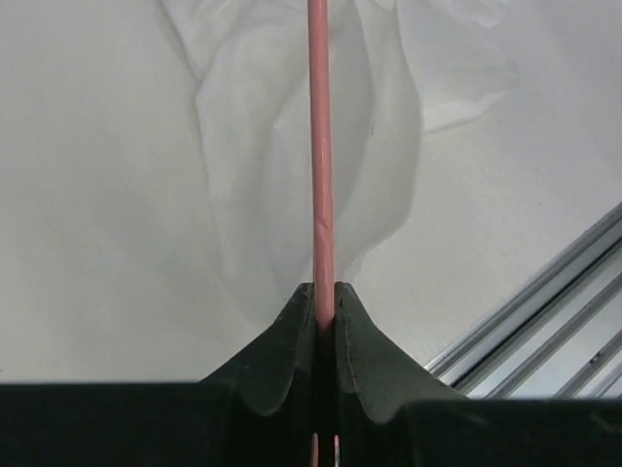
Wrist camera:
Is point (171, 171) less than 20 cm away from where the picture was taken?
no
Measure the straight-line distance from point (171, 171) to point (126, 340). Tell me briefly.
Close to 10.2 cm.
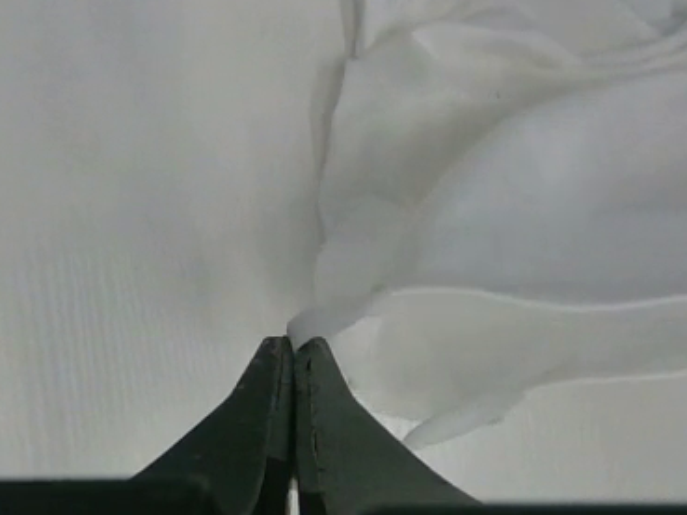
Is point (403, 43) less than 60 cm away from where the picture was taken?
yes
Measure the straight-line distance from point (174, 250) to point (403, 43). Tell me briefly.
Close to 13.5 cm.
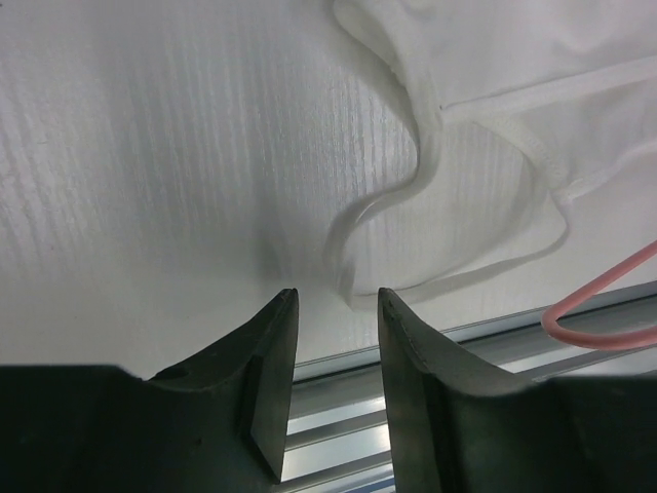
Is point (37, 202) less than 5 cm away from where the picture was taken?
no
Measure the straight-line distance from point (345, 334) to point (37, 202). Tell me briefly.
Close to 12.2 cm.
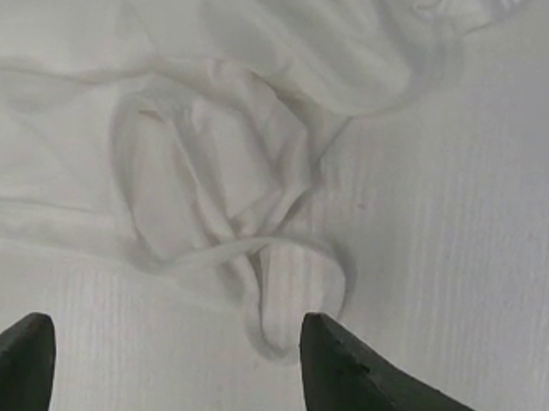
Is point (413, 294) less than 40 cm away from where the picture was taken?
yes
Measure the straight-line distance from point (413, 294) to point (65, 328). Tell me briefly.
Close to 16.5 cm.
